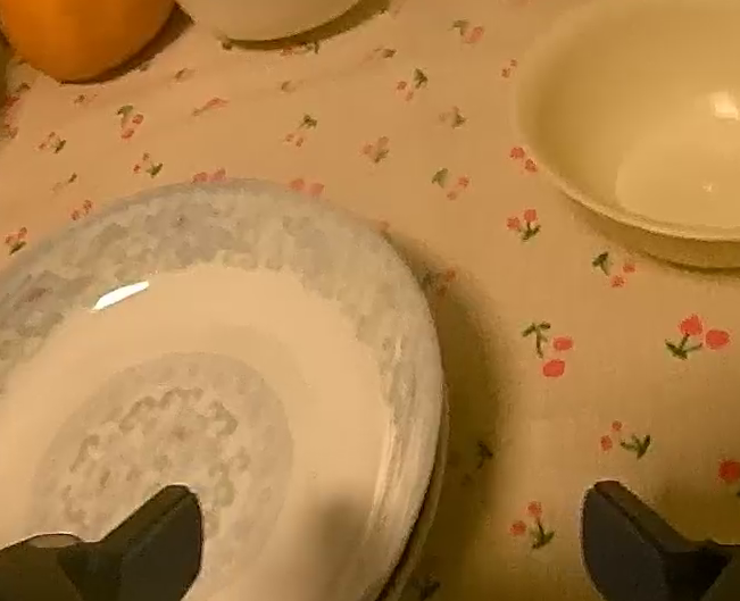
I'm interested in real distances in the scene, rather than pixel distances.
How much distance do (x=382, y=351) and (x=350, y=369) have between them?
1.2 cm

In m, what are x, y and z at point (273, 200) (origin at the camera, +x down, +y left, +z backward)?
(-0.029, 0.028, -0.244)

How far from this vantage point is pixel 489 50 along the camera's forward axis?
31.3 centimetres

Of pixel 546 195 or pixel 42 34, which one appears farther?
pixel 42 34

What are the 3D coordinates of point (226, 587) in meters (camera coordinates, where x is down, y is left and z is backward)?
(0.071, 0.036, -0.200)

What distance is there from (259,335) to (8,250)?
13.9cm

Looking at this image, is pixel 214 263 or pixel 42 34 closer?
pixel 214 263

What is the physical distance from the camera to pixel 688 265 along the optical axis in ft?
0.760

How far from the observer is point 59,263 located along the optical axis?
0.861 ft

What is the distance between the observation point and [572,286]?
0.784ft

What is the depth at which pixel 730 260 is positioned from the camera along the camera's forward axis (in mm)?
213

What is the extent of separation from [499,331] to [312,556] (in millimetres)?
84

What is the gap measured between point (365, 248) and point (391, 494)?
7.0 cm

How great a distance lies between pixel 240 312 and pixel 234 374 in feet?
0.066

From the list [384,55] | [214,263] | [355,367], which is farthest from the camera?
[384,55]

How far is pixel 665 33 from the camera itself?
0.250 meters

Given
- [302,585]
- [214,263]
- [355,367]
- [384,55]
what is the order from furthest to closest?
1. [384,55]
2. [214,263]
3. [355,367]
4. [302,585]

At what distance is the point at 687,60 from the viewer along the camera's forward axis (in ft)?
0.825

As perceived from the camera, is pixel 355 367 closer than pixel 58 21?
Yes

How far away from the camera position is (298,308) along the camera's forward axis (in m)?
0.244

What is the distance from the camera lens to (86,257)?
0.866 ft

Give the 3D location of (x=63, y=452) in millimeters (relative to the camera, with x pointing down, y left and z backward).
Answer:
(46, 93, -242)

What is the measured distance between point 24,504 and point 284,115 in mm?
175
